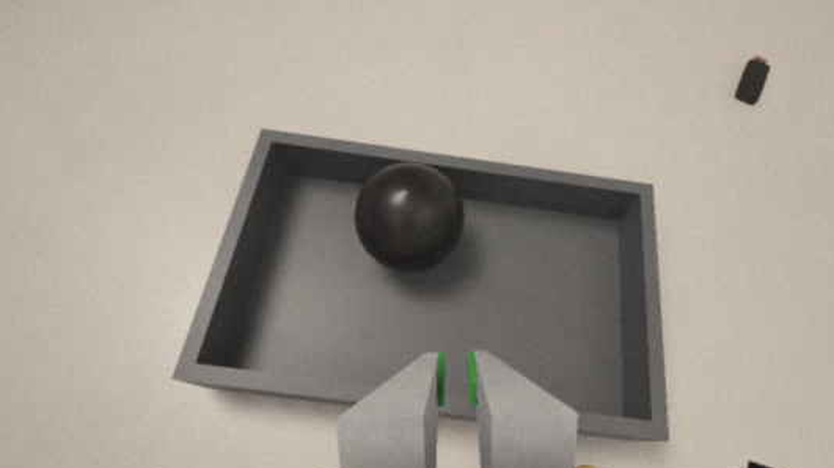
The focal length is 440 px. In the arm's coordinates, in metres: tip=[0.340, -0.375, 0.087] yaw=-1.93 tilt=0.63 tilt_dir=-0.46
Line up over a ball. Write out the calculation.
Ball: at (409, 217)
Where the gripper would land if it went straight down: (445, 390)
Offset right in the image ≈ -0.015 m
Offset up in the image ≈ 0.057 m
Image right, in the arm's axes = (cos(yaw), sin(yaw)) = (cos(-1.93), sin(-1.93)) = (-0.352, -0.936)
Image up, in the arm's axes = (-sin(yaw), cos(yaw)) = (0.936, -0.352)
Move = offset right × image right + offset up × image up = -0.015 × (-0.352, -0.936) + 0.057 × (0.936, -0.352) = (0.059, -0.006) m
Target = tip + move = (0.340, -0.375) + (0.059, -0.006) = (0.399, -0.381) m
Distance to move = √(0.059² + (-0.006)²) = 0.059 m
Lined up already (within 0.02 m)? 0.059 ≥ 0.02, so no
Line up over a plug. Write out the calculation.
Plug: at (753, 80)
Where the gripper would land if it went straight down: (445, 390)
Offset right in the image ≈ 0.183 m
Offset up in the image ≈ 0.172 m
Image right, in the arm's axes = (cos(yaw), sin(yaw)) = (cos(-1.93), sin(-1.93)) = (-0.352, -0.936)
Image up, in the arm's axes = (-sin(yaw), cos(yaw)) = (0.936, -0.352)
Move = offset right × image right + offset up × image up = 0.183 × (-0.352, -0.936) + 0.172 × (0.936, -0.352) = (0.097, -0.232) m
Target = tip + move = (0.340, -0.375) + (0.097, -0.232) = (0.437, -0.607) m
Distance to move = √(0.097² + (-0.232)²) = 0.251 m
Lined up already (within 0.02 m)? 0.251 ≥ 0.02, so no
